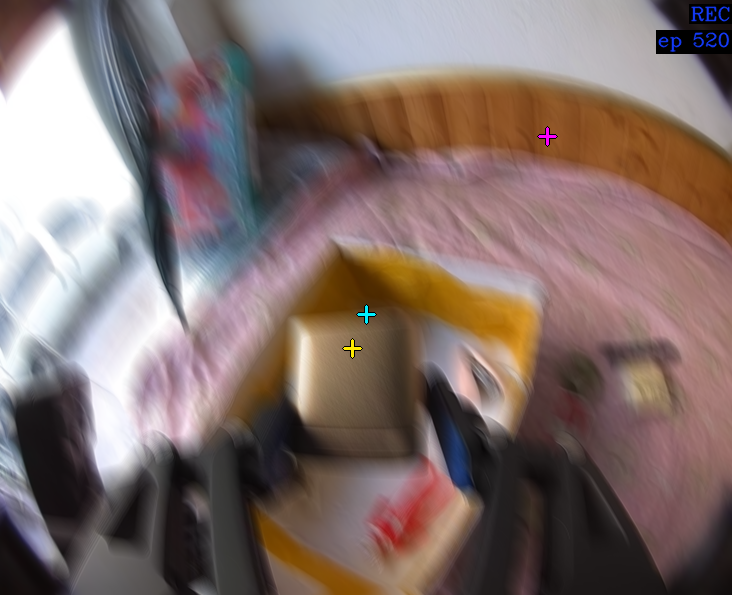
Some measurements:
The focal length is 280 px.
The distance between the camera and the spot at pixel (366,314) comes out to 14.9 inches.
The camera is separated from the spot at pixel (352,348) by 3.7 inches.
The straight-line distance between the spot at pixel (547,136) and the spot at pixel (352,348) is 22.0 inches.
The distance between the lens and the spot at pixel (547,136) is 14.8 inches.
